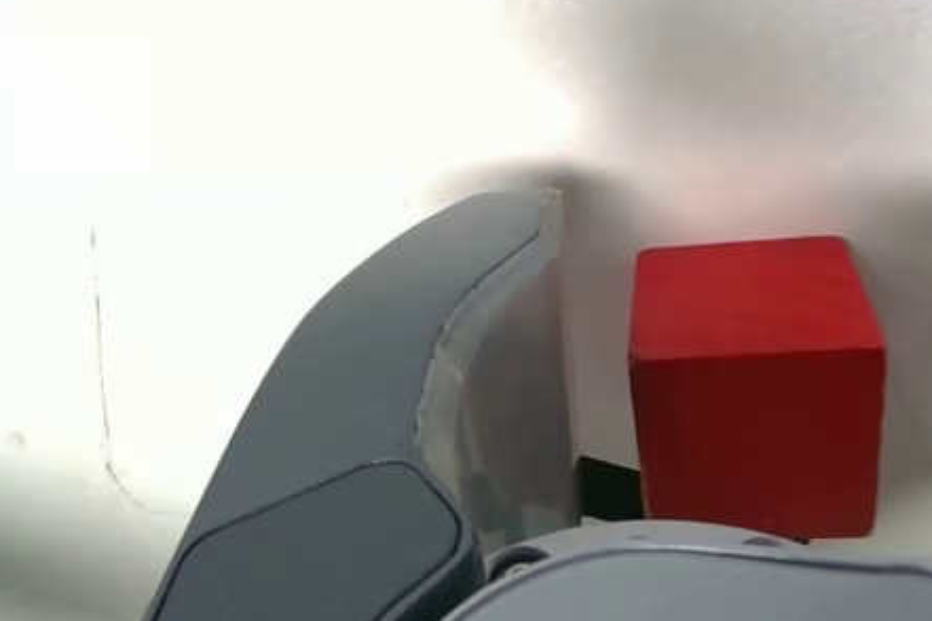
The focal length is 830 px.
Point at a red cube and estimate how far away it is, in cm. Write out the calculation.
Location: (757, 404)
Endpoints: (630, 388), (884, 388)
Size in the image = 884 - 630 = 254 px
Physical size ≈ 3.8 cm
Distance from the camera = focal length * physical size / size in the image = 830 * 3.8 / 254 = 12.4 cm
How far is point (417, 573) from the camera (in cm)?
6.6
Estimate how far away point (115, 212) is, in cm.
17.7
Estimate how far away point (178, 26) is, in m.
0.155
